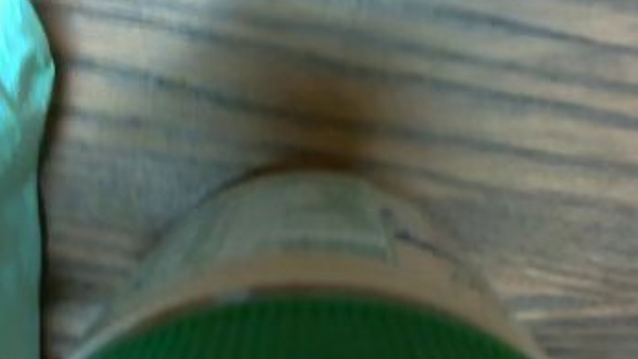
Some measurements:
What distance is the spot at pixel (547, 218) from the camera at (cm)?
11.4 centimeters

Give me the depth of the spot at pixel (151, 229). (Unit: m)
0.113 meters

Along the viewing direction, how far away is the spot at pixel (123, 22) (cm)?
10.5 centimeters

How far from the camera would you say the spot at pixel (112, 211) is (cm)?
11.2 centimeters

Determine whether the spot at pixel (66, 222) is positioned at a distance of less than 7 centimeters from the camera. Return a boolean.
False

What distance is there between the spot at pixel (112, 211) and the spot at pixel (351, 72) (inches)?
2.0 inches

